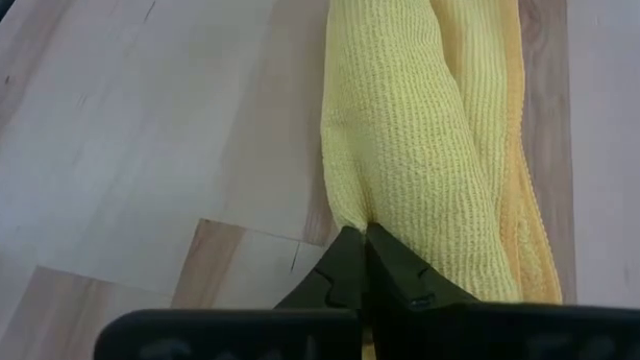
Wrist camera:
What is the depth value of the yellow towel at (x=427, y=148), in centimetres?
About 9.5 centimetres.
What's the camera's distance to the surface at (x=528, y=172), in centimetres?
The camera is 11.5 centimetres from the surface at (x=528, y=172).
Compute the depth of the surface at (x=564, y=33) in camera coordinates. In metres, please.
It's 0.134 metres away.
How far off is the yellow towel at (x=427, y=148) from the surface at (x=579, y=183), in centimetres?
It's about 6.3 centimetres.
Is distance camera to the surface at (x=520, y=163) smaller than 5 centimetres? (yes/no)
No.
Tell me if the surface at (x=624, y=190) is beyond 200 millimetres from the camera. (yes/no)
No.
